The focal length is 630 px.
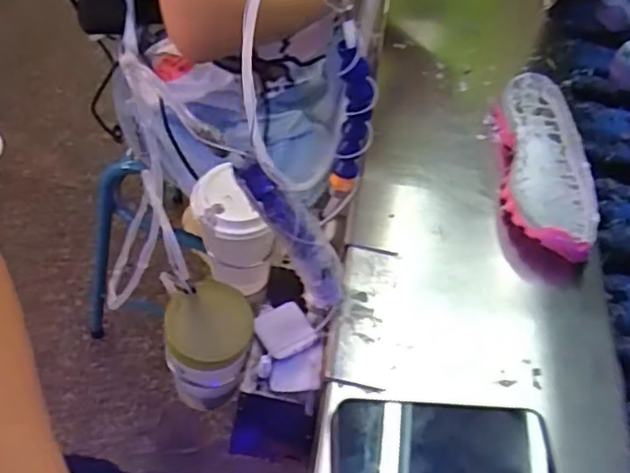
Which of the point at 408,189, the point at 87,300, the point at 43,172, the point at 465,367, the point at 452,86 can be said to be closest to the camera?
the point at 465,367

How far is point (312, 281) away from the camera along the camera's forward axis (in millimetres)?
497

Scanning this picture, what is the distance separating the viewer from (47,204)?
1612 millimetres

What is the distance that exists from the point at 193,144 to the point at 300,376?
0.362 m

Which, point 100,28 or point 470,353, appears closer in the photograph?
point 470,353

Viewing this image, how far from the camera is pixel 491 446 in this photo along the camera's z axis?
459 millimetres

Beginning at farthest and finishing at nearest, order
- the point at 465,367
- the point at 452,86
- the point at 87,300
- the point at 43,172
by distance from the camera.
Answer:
the point at 43,172 > the point at 87,300 > the point at 452,86 > the point at 465,367

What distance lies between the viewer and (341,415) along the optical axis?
1.529 feet

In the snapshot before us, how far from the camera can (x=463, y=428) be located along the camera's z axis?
46.4 centimetres

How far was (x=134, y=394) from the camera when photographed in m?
1.248

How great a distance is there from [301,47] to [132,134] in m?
0.261

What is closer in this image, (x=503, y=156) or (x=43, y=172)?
(x=503, y=156)

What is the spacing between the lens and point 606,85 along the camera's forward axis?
0.890 m

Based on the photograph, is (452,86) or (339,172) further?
(452,86)

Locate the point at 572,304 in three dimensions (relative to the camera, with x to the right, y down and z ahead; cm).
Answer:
(24.3, 6.5, 59.2)

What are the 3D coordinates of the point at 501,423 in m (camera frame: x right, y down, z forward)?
(0.142, 0.143, 0.477)

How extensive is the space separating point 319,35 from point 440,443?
531mm

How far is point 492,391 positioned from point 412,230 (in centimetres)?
17.2

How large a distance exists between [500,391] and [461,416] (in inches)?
1.88

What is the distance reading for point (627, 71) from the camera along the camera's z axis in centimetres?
85.6

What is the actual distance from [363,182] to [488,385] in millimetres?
233

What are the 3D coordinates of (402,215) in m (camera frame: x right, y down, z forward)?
(0.085, -0.021, 0.607)

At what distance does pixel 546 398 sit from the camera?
509mm
